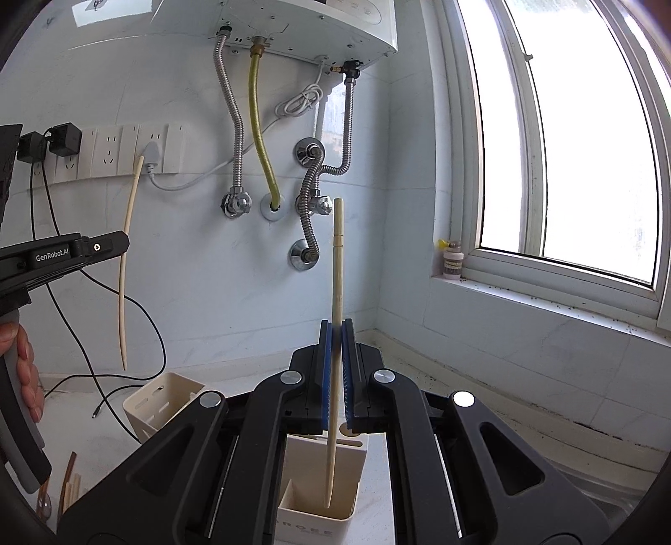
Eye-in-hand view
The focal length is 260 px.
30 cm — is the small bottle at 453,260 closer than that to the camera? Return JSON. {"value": false}
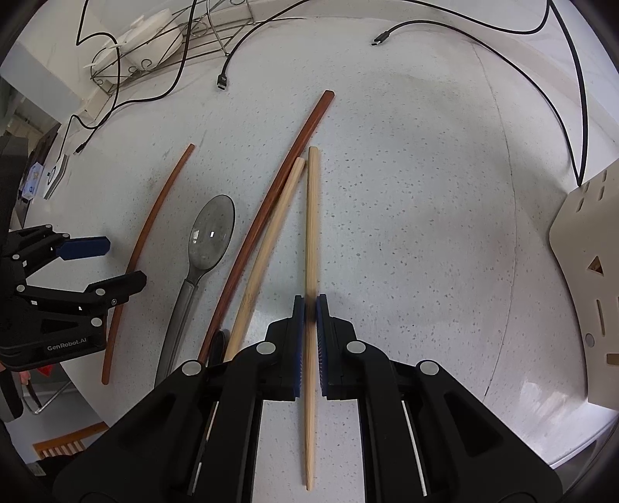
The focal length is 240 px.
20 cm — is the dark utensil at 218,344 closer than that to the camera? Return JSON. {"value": true}
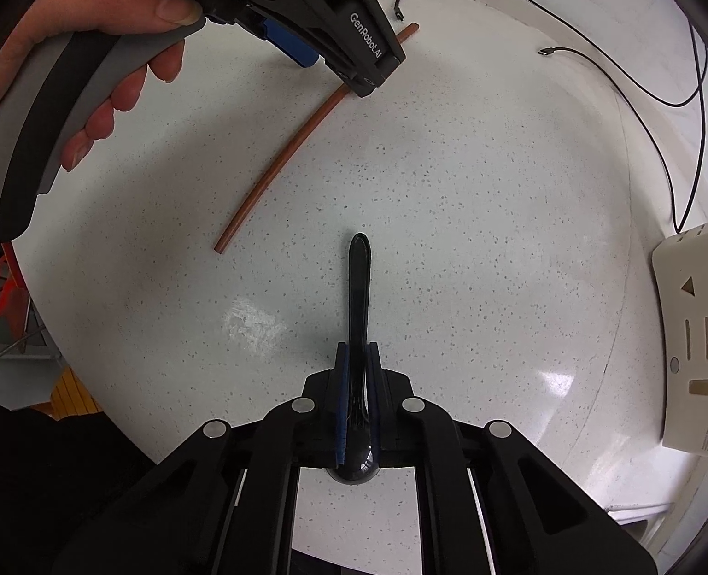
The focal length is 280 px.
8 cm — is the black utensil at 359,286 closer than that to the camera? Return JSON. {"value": false}
